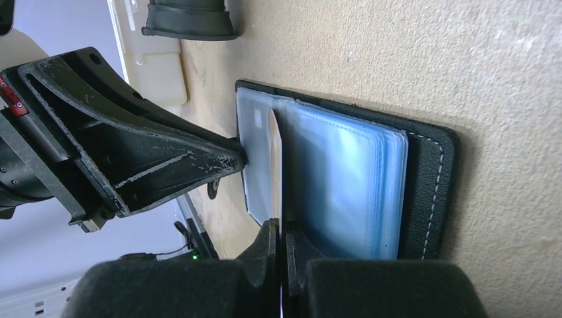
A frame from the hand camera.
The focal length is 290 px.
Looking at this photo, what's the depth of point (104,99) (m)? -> 0.16 meters
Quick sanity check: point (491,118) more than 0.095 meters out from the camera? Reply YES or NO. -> NO
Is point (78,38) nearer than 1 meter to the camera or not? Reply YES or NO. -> YES
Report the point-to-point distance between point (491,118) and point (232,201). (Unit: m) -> 0.24 meters
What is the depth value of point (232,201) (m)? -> 0.28 meters
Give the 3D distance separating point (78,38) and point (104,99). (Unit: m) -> 0.46 meters
